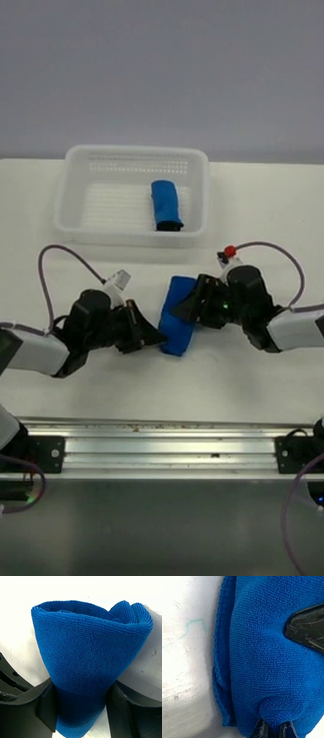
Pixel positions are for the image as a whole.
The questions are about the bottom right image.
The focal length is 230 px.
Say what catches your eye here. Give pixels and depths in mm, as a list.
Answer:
- royal-blue soft cloth towel [265,632]: 132 mm

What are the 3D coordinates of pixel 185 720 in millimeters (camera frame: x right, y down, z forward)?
(-32, 36, 136)

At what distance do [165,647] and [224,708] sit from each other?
0.165ft

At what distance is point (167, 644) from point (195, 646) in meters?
0.016

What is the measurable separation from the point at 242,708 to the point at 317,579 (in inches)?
3.38

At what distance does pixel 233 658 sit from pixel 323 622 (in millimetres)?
57

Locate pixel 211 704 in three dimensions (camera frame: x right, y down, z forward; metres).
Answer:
(-0.019, 0.030, 0.147)

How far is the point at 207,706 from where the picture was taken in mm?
145

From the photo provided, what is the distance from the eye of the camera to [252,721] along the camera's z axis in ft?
0.476

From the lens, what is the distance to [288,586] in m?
0.127

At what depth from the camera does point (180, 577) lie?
0.437ft

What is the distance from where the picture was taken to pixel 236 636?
0.140 metres

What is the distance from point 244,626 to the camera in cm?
13.6

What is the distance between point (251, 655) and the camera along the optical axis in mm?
135

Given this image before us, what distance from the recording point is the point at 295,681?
13.1 centimetres

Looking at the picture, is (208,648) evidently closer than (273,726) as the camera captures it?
No
